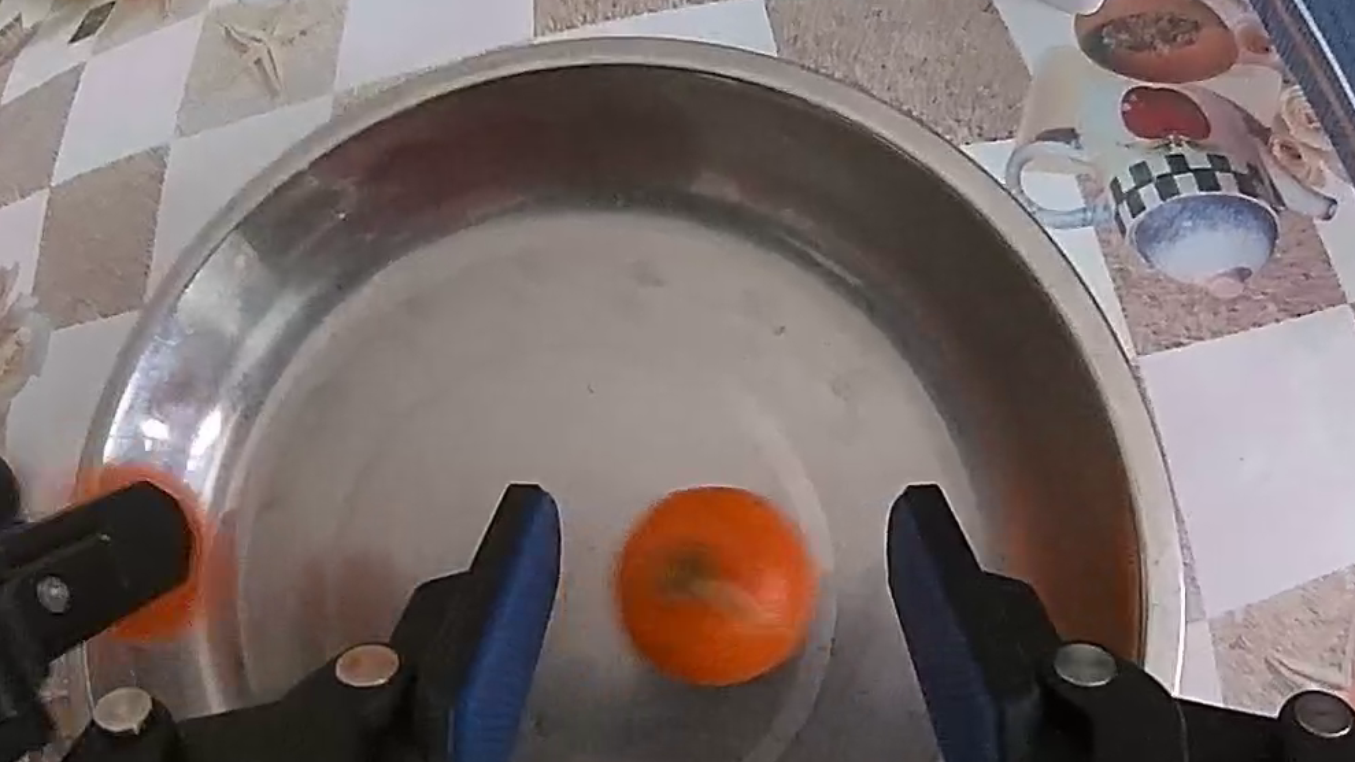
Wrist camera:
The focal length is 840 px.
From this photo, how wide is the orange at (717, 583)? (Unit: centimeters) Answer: Roughly 3.6 cm.
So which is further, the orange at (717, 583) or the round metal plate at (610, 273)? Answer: The round metal plate.
